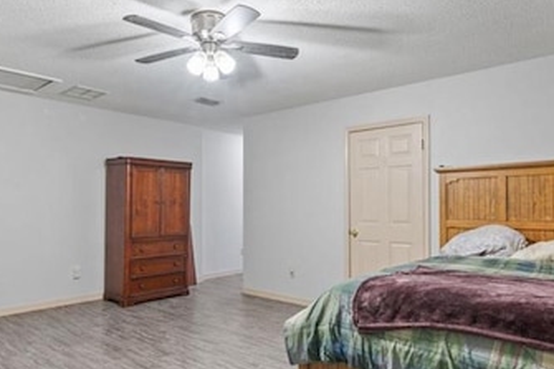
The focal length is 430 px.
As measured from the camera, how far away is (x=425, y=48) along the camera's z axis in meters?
3.53

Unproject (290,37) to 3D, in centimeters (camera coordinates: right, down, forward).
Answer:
(8, -109, 322)

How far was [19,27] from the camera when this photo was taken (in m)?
2.93

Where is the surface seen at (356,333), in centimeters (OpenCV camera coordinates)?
(39, 75, 213)

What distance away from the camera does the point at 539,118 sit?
12.5 ft

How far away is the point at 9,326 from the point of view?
4062 mm

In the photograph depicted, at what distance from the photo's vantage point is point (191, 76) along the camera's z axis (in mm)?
4167

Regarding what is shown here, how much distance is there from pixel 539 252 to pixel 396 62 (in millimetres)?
1910

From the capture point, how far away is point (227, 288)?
6.19 metres

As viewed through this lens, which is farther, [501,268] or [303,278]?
[303,278]

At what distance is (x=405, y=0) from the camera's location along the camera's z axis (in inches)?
106

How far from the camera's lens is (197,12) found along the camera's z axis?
2.66 m

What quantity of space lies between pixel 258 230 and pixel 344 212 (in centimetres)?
139

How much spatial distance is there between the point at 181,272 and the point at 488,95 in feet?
13.6

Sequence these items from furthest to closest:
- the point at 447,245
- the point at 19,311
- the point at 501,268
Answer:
the point at 19,311, the point at 447,245, the point at 501,268

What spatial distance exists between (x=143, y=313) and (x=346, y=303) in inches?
127

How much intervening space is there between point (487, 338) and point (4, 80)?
462 centimetres

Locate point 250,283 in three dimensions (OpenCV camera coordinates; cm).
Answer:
(-39, 138, 585)

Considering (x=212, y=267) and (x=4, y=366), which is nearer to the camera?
(x=4, y=366)

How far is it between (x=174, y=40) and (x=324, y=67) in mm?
1386

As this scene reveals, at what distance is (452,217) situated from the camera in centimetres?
417

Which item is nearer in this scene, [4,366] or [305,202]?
[4,366]

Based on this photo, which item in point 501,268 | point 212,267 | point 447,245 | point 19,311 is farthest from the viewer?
point 212,267
